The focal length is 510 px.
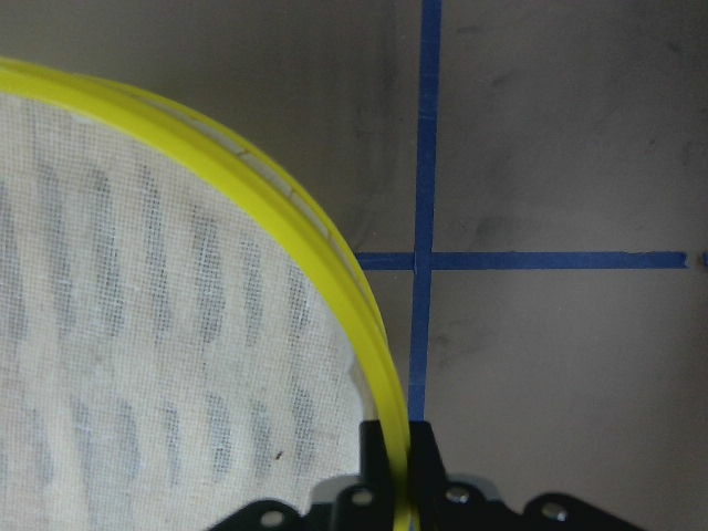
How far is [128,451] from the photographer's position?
17.6 centimetres

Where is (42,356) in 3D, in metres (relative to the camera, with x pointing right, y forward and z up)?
(-0.104, 0.166, -0.031)

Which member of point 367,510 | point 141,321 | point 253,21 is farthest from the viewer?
point 253,21

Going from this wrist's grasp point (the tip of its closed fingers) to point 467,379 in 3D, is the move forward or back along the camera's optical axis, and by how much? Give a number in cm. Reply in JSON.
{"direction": "forward", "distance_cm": 14.5}

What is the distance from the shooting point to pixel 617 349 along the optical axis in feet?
1.007

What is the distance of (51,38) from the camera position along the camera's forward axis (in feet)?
0.811

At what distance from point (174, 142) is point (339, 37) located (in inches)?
6.79

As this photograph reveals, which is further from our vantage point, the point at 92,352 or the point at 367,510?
the point at 92,352

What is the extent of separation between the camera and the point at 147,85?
0.837 ft

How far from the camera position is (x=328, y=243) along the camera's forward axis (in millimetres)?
122

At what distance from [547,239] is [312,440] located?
0.185 metres

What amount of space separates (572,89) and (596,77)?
0.046 feet

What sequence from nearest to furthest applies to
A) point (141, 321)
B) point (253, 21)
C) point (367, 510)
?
point (367, 510)
point (141, 321)
point (253, 21)

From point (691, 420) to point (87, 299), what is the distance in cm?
34.9

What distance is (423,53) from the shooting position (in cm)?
26.0

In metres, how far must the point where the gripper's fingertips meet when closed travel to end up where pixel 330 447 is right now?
0.021

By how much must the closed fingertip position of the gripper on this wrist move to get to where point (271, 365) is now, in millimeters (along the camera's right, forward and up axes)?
(-40, 6, 26)

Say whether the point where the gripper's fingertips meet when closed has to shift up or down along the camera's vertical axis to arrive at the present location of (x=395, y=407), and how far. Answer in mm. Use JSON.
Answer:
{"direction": "up", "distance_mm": 23}

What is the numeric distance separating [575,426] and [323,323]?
0.763 feet

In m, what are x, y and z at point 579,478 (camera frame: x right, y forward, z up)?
(0.140, 0.326, -0.139)

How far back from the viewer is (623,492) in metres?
0.331

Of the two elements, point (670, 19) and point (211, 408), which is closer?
point (211, 408)

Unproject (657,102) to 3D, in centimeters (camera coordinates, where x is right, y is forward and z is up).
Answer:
(16.0, 27.4, 8.6)

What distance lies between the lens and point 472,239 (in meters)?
0.285

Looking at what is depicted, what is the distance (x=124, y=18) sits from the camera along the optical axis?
0.247 m

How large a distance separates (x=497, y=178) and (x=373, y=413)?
171 mm

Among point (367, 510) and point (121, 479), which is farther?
point (121, 479)
